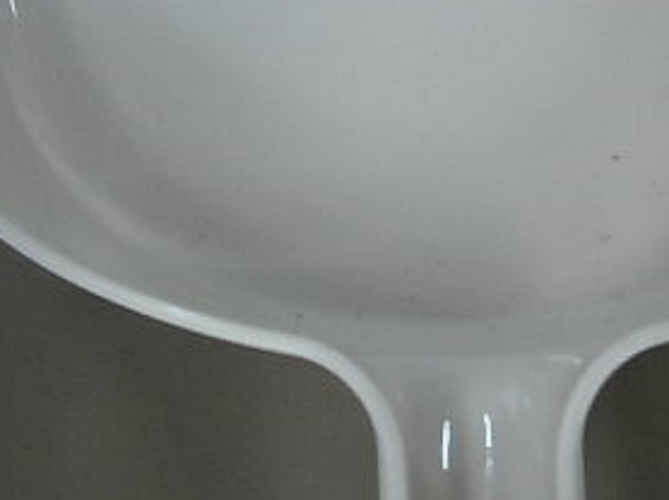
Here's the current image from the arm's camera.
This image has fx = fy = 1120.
**Question:** Now determine: the spot at (3, 431) or the spot at (626, 352), which is farther from the camera?
**Answer:** The spot at (3, 431).

**Question:** Now determine: the spot at (102, 284) or the spot at (629, 491), which is farther from the camera?
**Answer:** The spot at (629, 491).

**Question:** If I'm looking through this camera, how far away is the spot at (431, 215)?
**Answer:** 0.221 meters.

**Question:** How far do you reckon the spot at (3, 431) is from the spot at (626, 352)?
**Answer:** 0.149 meters.

**Question:** I need to know if the spot at (241, 114) is closer than 0.5 meters to the camera.
**Answer:** Yes.

**Question:** What is the distance between the camera and the spot at (395, 200)?
**Answer:** 0.223 meters.

